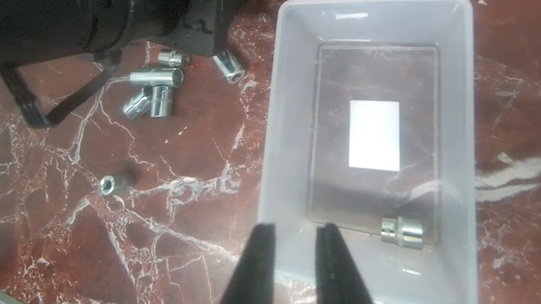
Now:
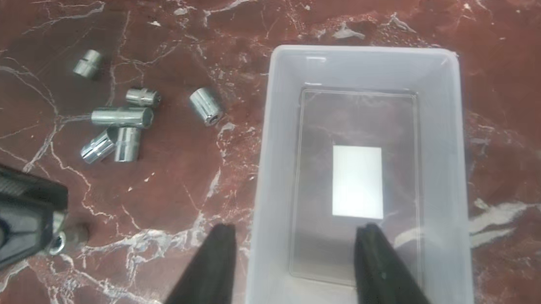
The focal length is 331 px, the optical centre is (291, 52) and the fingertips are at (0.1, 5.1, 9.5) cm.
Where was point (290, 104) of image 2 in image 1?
[305, 61]
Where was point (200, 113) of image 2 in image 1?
[224, 72]
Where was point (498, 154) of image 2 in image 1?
[527, 107]
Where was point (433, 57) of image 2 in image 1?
[444, 4]
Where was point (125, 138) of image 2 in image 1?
[159, 96]
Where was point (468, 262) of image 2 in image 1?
[473, 220]
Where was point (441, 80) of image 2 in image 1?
[455, 28]
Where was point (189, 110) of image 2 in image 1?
[214, 70]
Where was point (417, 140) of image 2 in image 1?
[436, 93]
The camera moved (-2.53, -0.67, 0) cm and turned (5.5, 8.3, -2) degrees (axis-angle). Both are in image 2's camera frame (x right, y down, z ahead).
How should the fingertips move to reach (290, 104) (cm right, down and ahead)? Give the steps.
Match in image 1: (305, 61)
Lens distortion: small
Corrected for the turn = (305, 61) rotated by (-5.5, -8.3, 2) degrees = (256, 93)
Parallax in x = 256 - 290 = -34 px
Pixels from centre = 256 - 291 = -35 px
Depth = (focal length * move right - pixels from centre * move ahead) / parallax = (331 * (-2.53) - (-35) * 0) / (-34) = (-837.43 - 0) / (-34) = -837.43 / (-34) = 24.6 cm
Right of the camera ~ -0.1 cm
Down from the camera ~ 3.6 cm
From the fingertips = (right, down, depth) - fingertips = (-0.1, 3.6, 24.6) - (0.1, 5.1, 9.5) = (-0.2, -1.5, 15.1) cm
If I closed now, would that point be between the fingertips? no
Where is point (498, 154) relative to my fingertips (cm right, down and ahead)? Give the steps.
Match in image 1: (527, 107)
Lens distortion: small
Corrected for the turn = (527, 107) rotated by (-5.5, -8.3, 2) degrees = (463, 141)
Parallax in x = 463 - 498 = -35 px
Pixels from centre = 463 - 291 = 172 px
Depth = (focal length * move right - pixels from centre * move ahead) / parallax = (331 * (-2.53) - 172 * 0) / (-35) = (-837.43 - 0) / (-35) = -837.43 / (-35) = 23.9 cm
Right of the camera ~ 15.0 cm
Down from the camera ~ 6.9 cm
From the fingertips = (right, down, depth) - fingertips = (15.0, 6.9, 23.9) - (0.1, 5.1, 9.5) = (14.9, 1.8, 14.4) cm
If I closed now, would that point be between the fingertips? no
